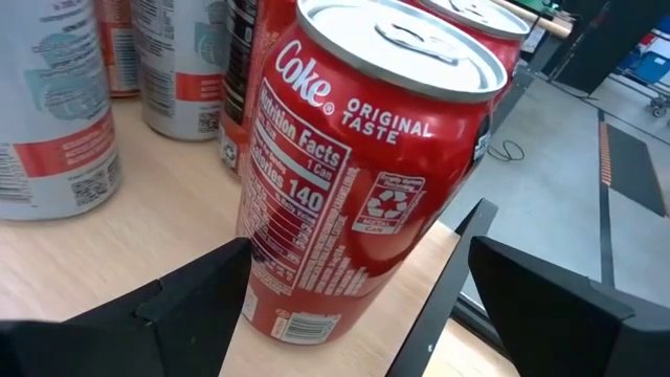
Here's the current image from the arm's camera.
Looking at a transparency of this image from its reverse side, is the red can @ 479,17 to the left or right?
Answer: left
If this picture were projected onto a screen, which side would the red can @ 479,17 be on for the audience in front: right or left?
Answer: right
